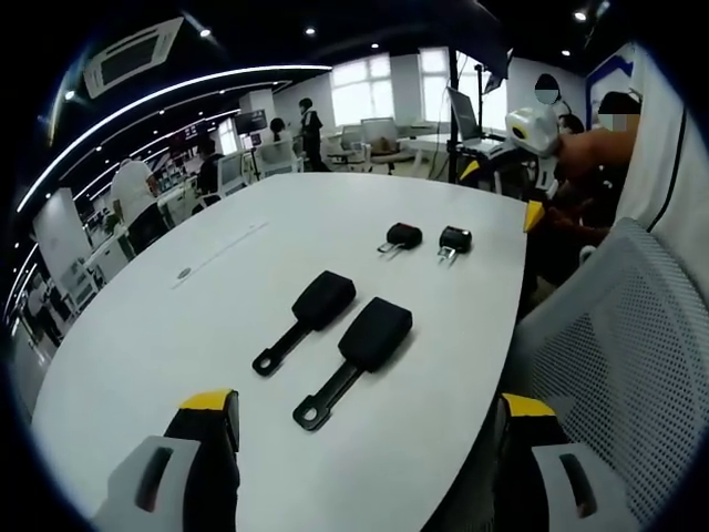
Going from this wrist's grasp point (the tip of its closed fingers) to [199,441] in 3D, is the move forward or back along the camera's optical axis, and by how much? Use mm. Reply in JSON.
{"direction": "back", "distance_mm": 64}

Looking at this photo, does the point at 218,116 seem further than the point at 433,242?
Yes

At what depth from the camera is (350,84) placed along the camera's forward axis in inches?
148.55

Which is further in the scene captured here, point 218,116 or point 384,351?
point 218,116

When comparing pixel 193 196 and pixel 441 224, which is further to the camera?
pixel 193 196

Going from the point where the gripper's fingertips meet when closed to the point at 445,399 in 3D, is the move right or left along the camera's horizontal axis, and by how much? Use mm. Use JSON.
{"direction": "right", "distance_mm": 73}

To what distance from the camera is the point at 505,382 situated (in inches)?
7.80

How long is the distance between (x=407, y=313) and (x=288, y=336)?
0.138 meters

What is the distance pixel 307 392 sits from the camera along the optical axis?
20.9cm

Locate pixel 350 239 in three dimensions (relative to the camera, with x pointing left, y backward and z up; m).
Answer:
(0.023, -0.421, 0.077)

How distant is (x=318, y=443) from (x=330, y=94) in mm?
5913

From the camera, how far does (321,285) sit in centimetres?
28.5

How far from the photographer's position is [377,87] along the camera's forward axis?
11.823 feet

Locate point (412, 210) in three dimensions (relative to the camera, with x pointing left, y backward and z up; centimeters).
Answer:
(-11.1, -50.5, 16.4)

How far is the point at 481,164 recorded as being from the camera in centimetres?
31.4

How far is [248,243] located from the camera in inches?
18.20

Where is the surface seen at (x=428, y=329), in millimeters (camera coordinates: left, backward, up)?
(-73, -256, -54)

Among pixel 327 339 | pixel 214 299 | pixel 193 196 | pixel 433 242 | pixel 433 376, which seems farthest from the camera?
pixel 193 196

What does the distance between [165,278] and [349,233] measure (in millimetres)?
448

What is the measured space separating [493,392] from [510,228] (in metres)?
0.372

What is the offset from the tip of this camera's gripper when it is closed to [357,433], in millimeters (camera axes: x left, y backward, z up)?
(9, -59, -74)

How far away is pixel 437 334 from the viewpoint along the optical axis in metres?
0.250

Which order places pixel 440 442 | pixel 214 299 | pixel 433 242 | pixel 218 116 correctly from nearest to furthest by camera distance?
pixel 440 442
pixel 214 299
pixel 433 242
pixel 218 116

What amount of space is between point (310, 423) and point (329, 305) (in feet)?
0.448

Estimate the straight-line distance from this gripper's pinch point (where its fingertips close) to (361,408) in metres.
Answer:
0.097

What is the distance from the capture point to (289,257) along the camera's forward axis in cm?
39.4

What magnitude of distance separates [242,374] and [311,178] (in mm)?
783
